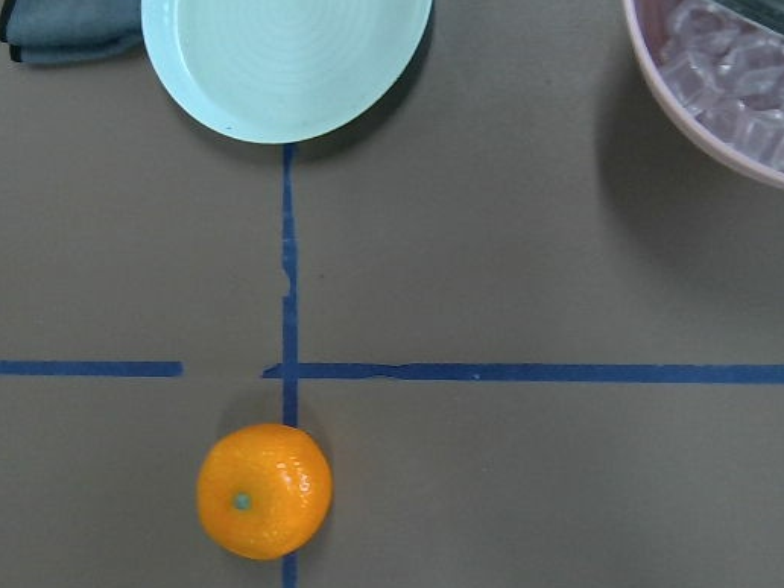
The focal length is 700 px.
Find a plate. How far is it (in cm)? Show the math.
Location: (281, 28)
Opposite edges: (145, 34), (421, 34)
Apparent span = 421 - 145 = 276 px
Physical span ≈ 17.6 cm
Distance from the camera = focal length * physical span / apparent span = 700 * 17.6 / 276 = 44.6 cm
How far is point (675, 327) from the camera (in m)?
0.38
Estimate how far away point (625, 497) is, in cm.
38.5
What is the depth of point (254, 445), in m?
0.38
